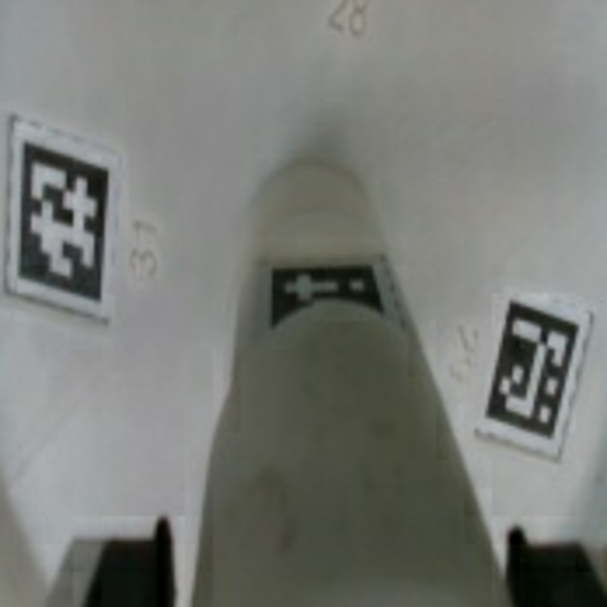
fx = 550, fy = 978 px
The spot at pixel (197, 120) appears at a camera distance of one hundred thirty-four millimetres.
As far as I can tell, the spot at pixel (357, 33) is one hundred thirty-two millimetres from the camera.
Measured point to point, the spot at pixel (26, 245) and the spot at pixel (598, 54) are one hundred forty-four millimetres apart.
